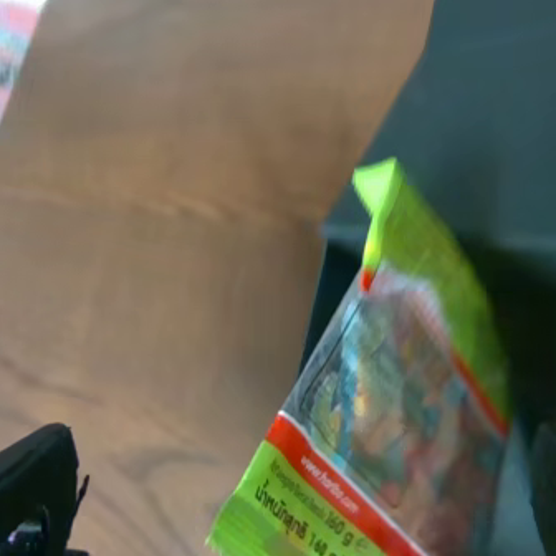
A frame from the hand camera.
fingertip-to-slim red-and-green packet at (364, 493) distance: 3.4 inches.
